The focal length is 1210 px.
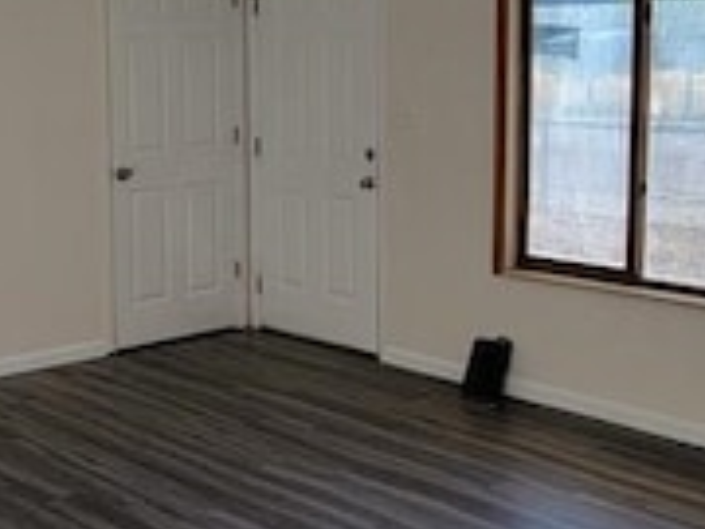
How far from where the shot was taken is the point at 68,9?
219 inches

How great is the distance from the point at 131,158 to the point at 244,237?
0.86 meters

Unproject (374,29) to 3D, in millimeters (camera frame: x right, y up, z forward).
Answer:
(89, 1107, 5693)

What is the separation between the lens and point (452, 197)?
5490 mm

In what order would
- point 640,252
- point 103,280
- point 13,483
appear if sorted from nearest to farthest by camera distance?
point 13,483, point 640,252, point 103,280

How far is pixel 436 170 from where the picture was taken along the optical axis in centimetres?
553

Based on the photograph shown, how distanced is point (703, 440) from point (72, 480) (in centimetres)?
236

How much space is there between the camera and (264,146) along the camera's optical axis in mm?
6355

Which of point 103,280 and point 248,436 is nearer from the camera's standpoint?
point 248,436

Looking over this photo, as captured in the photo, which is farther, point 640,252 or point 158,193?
point 158,193

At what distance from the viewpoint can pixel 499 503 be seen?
411 centimetres

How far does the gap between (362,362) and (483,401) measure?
83cm

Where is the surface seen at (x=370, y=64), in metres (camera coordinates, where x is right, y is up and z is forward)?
(0.07, 0.95, 5.74)

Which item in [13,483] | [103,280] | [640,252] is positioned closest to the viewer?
[13,483]

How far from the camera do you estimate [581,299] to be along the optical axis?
5.07 metres

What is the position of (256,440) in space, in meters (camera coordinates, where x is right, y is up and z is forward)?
(-0.38, -0.69, 4.73)

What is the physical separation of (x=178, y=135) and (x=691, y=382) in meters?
2.80

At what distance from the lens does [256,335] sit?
648cm

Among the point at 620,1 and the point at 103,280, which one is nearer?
the point at 620,1

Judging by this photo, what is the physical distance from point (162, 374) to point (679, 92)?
262 centimetres

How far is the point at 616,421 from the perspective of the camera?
16.4ft

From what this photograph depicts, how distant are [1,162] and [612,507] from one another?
3.07 meters

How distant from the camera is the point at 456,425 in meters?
4.98
